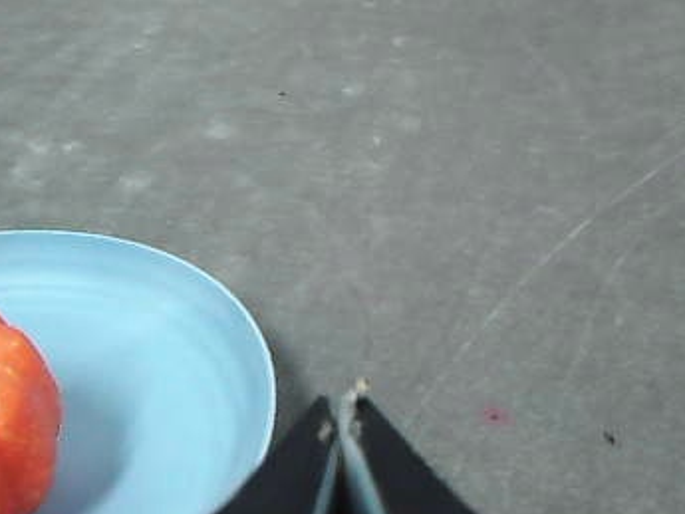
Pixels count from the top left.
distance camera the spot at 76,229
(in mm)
about 397 millimetres
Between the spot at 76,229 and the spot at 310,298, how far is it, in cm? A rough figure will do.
about 12 centimetres
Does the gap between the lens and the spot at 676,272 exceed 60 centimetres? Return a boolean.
false
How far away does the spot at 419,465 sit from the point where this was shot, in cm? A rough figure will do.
about 11 centimetres
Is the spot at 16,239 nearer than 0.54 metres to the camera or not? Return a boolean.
true
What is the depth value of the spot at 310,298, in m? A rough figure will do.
about 0.35 metres
